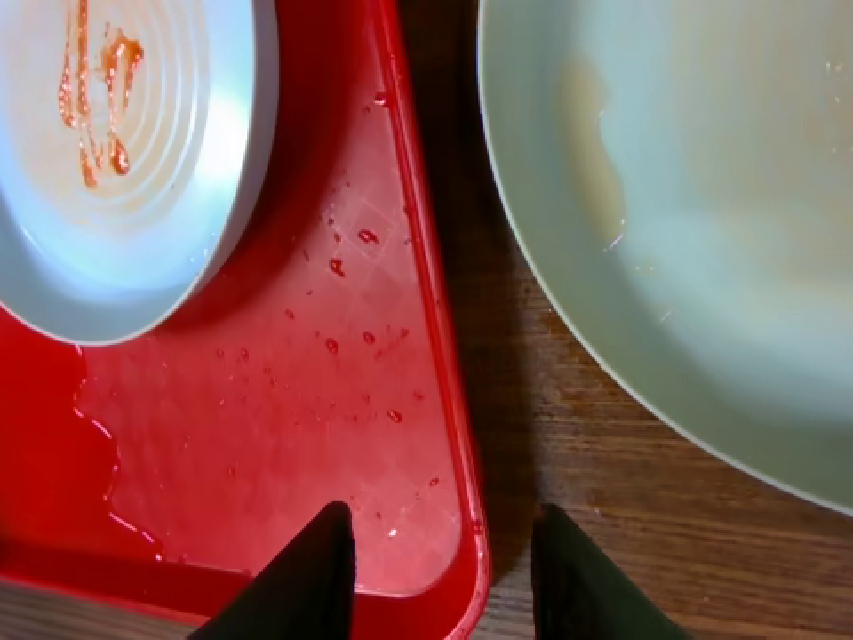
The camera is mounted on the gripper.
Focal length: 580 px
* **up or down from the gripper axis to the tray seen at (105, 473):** Down
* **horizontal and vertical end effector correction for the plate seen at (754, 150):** 6.5 centimeters to the right, then 5.3 centimeters up
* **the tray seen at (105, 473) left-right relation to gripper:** Left
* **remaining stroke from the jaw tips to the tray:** 12.4 centimeters
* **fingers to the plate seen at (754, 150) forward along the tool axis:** 5.2 centimeters
